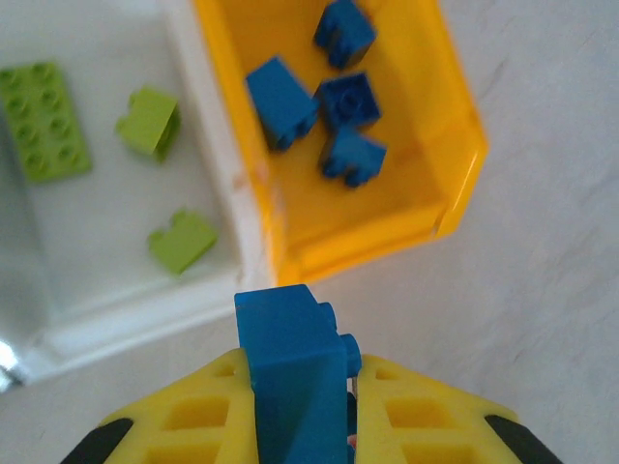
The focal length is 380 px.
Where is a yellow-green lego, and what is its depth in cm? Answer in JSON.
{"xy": [42, 120], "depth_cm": 20.4}
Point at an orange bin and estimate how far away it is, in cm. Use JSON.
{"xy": [428, 120], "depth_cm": 21.2}
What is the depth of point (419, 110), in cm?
21.8
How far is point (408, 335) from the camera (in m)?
0.254
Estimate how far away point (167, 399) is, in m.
0.068
